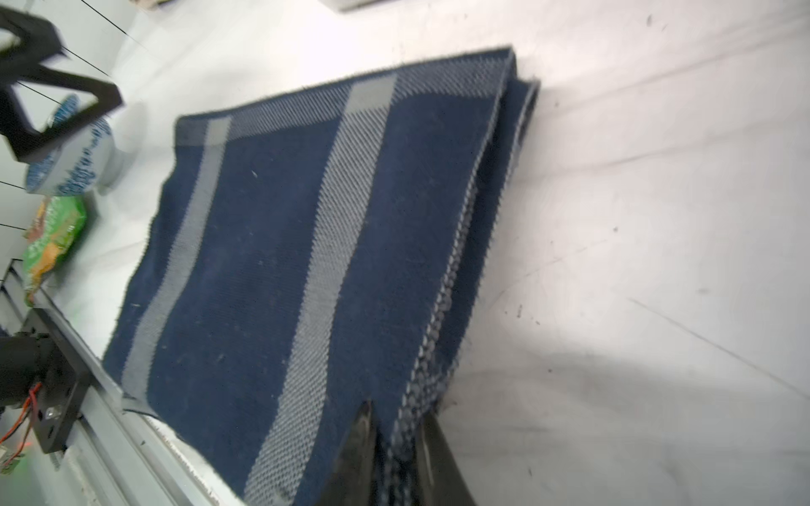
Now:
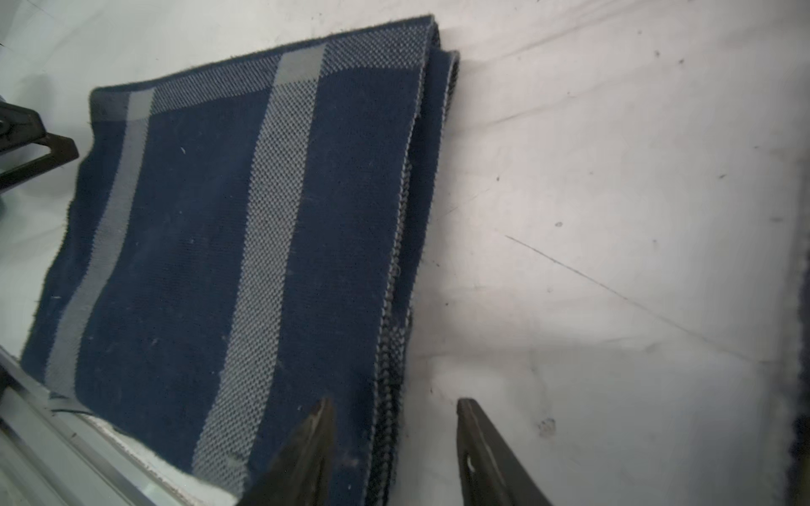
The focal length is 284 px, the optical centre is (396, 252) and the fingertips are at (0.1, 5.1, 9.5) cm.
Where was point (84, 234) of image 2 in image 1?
[162, 247]
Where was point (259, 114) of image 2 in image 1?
[328, 141]
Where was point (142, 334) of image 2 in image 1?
[209, 348]
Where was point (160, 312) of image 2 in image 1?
[227, 329]
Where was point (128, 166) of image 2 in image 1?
[204, 187]
